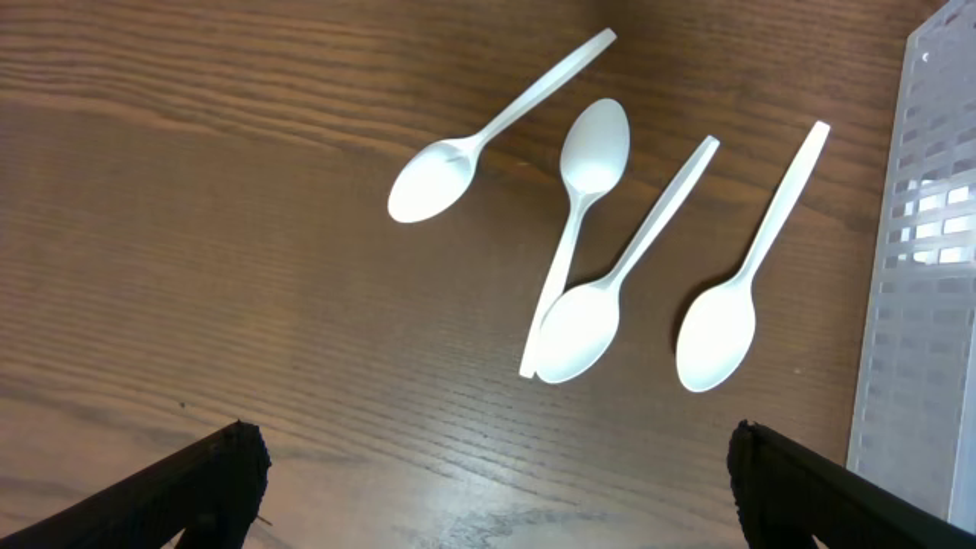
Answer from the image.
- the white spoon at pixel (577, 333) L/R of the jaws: Right.
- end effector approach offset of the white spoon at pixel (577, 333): 6.5 inches.
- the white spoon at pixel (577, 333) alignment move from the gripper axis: 1.9 inches right / 3.1 inches down.
